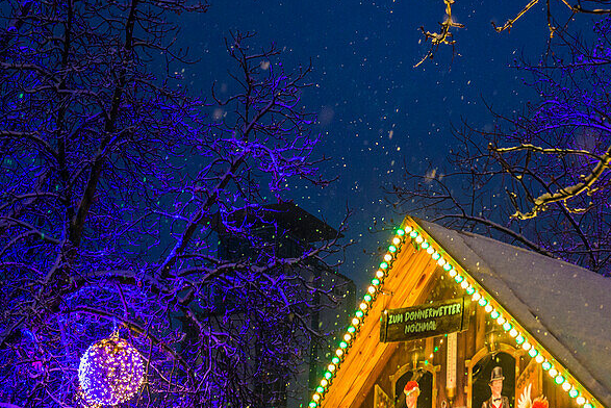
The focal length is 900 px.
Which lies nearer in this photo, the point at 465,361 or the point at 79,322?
the point at 465,361

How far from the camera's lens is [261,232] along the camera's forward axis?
67.6 ft

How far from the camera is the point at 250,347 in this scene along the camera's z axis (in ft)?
63.5

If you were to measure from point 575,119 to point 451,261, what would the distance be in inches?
353

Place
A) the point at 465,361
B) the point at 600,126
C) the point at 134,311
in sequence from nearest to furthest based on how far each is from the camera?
the point at 465,361 < the point at 134,311 < the point at 600,126

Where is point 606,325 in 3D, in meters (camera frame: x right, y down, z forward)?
(3.67, 1.48, 10.71)

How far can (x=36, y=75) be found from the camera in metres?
16.6

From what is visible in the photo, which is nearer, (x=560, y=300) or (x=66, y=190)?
(x=560, y=300)

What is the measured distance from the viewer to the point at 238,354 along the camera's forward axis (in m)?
15.8

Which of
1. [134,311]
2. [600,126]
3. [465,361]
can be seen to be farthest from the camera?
[600,126]

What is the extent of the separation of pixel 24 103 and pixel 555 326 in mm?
10735

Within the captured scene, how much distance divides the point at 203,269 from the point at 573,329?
8.12 meters

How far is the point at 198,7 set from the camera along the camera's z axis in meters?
18.0

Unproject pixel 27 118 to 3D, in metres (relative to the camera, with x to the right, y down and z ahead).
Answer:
(-5.07, -1.57, 16.96)

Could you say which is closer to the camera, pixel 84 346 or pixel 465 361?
pixel 465 361

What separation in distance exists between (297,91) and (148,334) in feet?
20.0

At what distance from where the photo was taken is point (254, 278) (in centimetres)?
1666

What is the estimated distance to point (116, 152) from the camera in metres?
16.8

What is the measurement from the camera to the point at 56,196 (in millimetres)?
16011

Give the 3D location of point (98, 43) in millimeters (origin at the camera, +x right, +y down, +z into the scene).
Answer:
(-3831, -2993, 17100)

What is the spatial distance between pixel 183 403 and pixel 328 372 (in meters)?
3.87

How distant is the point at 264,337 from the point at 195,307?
210 centimetres

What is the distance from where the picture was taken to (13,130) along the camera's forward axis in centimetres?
1596
